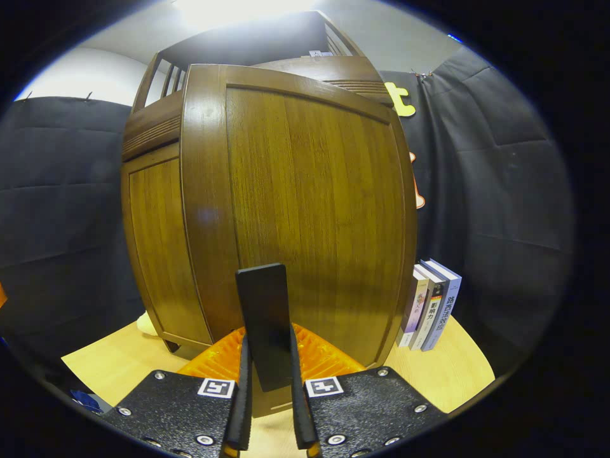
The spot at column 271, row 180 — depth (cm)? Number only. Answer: 13.8
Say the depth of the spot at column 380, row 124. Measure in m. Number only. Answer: 0.193
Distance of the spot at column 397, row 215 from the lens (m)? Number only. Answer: 0.201
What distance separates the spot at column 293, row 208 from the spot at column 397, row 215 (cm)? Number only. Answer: 12.1
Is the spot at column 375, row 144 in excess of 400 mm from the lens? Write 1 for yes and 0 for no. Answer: 0
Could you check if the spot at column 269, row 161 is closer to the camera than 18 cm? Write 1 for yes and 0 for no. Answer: 1
